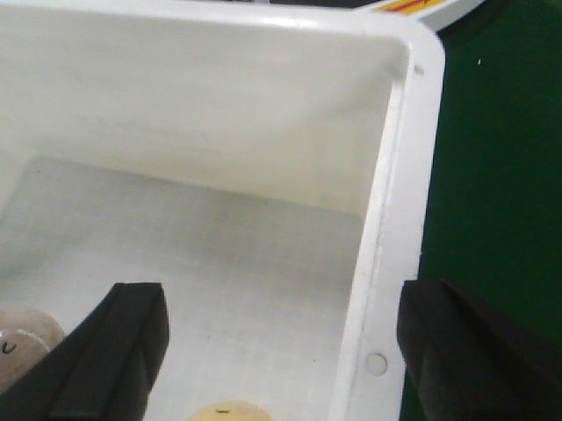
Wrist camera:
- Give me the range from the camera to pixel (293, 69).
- 21.8 centimetres
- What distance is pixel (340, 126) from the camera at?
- 25.4 centimetres
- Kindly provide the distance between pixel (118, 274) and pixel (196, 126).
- 16.3 centimetres
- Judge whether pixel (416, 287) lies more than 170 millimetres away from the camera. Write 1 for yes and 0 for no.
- 0
